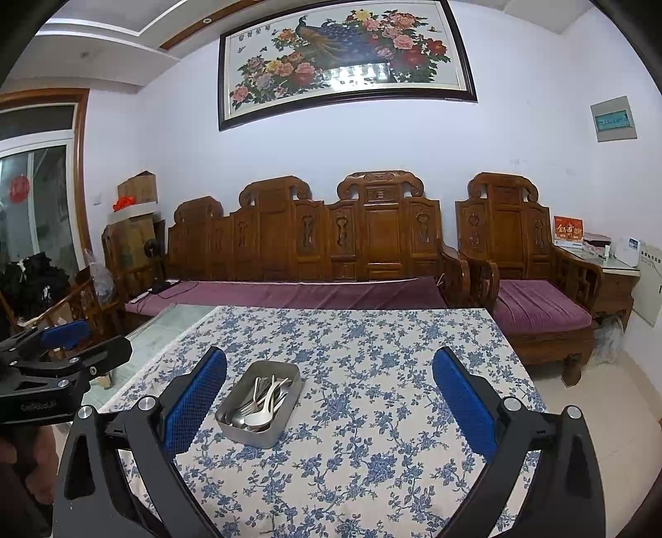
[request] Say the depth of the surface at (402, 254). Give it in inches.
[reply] 57.2 in, roughly.
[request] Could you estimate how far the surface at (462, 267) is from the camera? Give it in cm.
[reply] It's 87.5 cm away.
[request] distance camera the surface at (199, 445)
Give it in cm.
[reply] Its depth is about 37.6 cm.
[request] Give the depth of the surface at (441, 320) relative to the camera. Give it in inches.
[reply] It's about 30.4 in away.
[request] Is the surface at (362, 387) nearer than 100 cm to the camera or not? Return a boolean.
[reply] True
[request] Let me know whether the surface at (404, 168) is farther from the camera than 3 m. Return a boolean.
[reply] False
